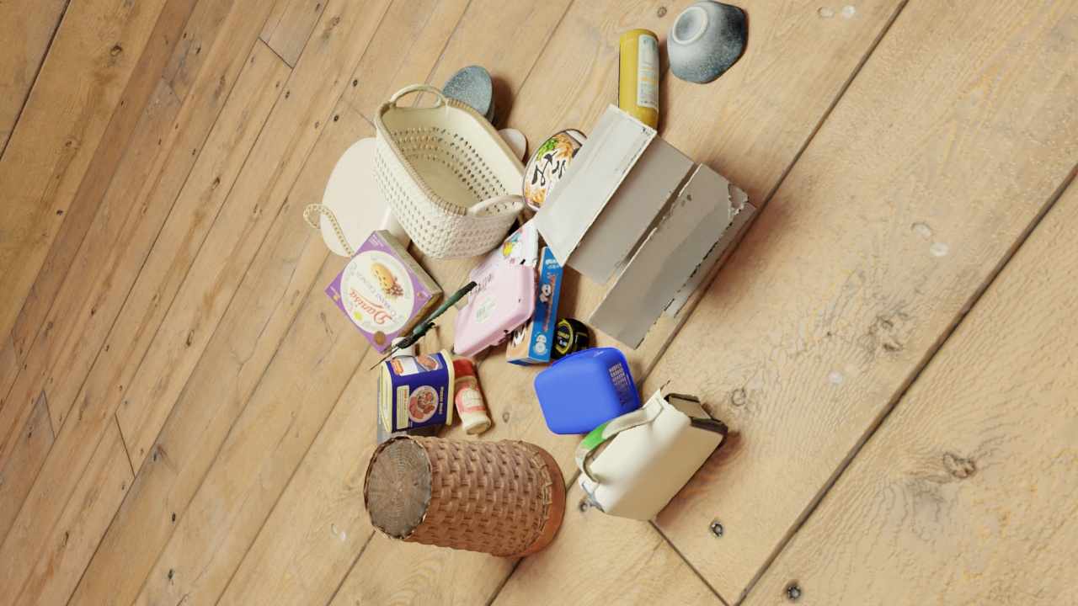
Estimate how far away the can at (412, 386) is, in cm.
110.0
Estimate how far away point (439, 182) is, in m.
1.036
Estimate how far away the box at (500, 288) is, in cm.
107.8
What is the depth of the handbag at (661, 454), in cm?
82.9
